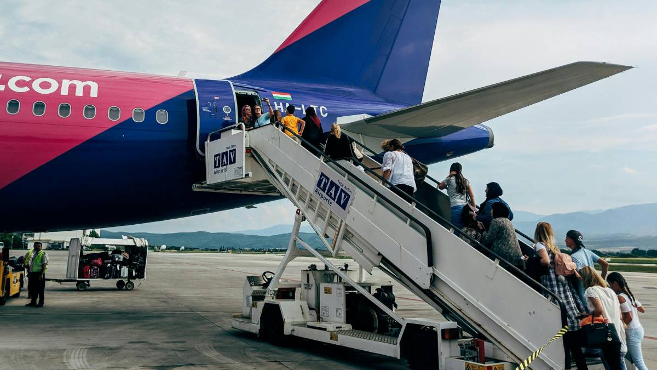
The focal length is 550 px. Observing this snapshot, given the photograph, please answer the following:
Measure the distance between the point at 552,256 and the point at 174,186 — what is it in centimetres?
841

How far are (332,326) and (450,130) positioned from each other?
593 cm

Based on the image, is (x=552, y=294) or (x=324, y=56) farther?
(x=324, y=56)

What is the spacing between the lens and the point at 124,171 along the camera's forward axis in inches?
464

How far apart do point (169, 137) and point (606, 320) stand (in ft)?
30.5

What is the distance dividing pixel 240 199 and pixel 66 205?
12.8ft

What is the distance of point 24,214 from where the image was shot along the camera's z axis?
11.7 meters

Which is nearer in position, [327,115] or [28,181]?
[28,181]

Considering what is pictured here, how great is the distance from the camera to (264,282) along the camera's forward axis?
1118 cm

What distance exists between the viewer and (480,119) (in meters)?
11.5

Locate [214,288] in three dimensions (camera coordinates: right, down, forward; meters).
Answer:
(-4.71, 4.29, 22.69)

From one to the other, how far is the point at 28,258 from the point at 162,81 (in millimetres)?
8311

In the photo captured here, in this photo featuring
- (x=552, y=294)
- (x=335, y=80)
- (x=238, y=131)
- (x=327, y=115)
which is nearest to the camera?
(x=552, y=294)

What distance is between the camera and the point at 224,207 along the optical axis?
14047mm

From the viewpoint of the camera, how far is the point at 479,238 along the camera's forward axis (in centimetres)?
779

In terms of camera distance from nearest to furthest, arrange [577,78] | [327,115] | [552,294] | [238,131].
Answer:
[552,294]
[577,78]
[238,131]
[327,115]

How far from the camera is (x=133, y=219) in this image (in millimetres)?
13164

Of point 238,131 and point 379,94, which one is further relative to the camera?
point 379,94

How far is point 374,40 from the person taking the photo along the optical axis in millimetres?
16453

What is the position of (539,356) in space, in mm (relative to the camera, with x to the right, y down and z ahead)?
(2270, 1842, 5898)

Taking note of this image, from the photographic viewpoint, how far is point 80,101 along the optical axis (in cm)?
1159

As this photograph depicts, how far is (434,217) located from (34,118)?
8470 millimetres

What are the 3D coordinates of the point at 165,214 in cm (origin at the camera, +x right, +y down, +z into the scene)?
(-397, 72, 1334)
